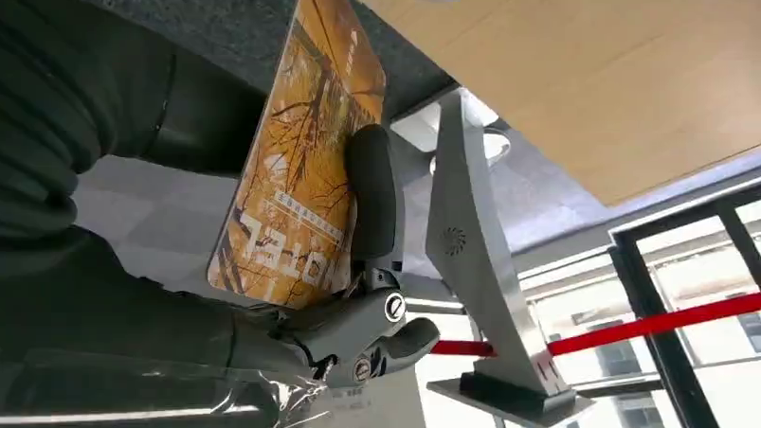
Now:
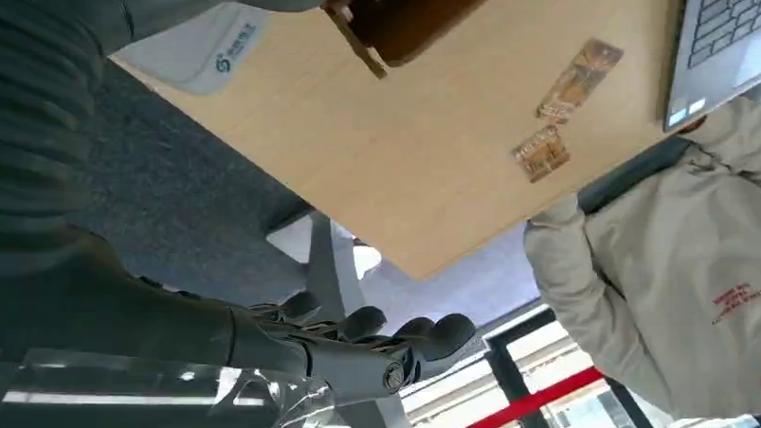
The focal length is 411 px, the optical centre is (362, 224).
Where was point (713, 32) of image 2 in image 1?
out of view
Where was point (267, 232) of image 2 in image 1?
[393, 118]
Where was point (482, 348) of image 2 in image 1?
[606, 243]
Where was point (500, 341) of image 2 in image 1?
[631, 236]
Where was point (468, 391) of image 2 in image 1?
[583, 282]
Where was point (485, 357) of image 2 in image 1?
[608, 252]
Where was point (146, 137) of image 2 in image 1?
[272, 20]
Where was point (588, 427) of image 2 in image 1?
[724, 334]
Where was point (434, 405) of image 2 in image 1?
[544, 292]
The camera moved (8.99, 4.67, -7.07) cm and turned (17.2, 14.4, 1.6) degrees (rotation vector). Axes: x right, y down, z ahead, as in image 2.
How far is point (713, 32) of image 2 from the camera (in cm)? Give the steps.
Match in image 1: out of view, so can't triangulate
Depth ≈ 39.8 cm
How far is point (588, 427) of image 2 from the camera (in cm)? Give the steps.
Match in image 1: (724, 334)
Lens distortion: small
Corrected for the turn = (724, 334) rotated by (-17.2, -14.4, -1.6) degrees = (605, 440)
Shift in x = 605 - 588 = 17 px
Pixels from centre = 605 - 362 = 243 px
Depth = (focal length * move right - pixels from centre * move ahead) / shift = (411 * 8.99 - 243 * (-7.07)) / 17 = (3694.89 - (-1718.01)) / 17 = 5412.9 / 17 = 318.4 cm
